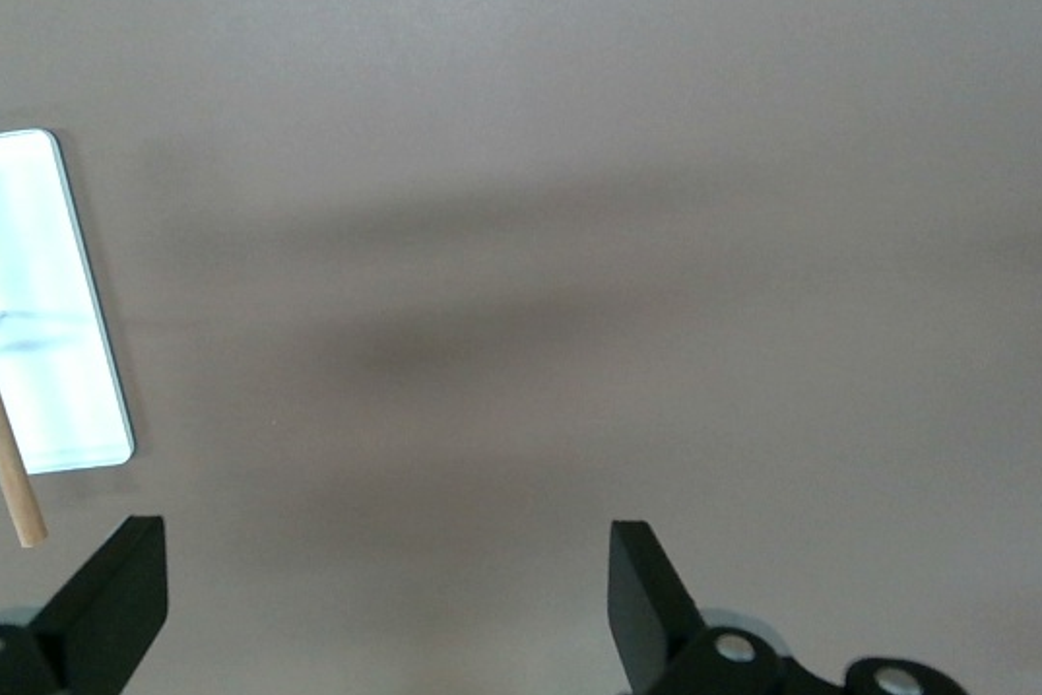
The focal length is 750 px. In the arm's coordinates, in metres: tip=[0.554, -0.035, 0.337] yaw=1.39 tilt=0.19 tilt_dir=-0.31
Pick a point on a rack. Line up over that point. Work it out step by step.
Rack: pixel (26, 301)
Where the gripper would land: (434, 205)
Gap right in the image ≈ -0.279 m
Gap up in the image ≈ -0.060 m
Image right, in the arm's axes = (cos(yaw), sin(yaw)) = (cos(1.39), sin(1.39)) = (0.180, 0.984)
Image up, in the arm's axes = (-sin(yaw), cos(yaw)) = (-0.984, 0.180)
Move = gap right · image right + gap up · image up = -0.279 · (0.180, 0.984) + (-0.060) · (-0.984, 0.180) = (0.009, -0.285) m
Goal = tip + move = (0.554, -0.035) + (0.009, -0.285) = (0.563, -0.320) m
Distance to move = √(0.009² + (-0.285)²) = 0.285 m
Lined up before moving (within 0.02 m)? 0.285 ≥ 0.02, so no
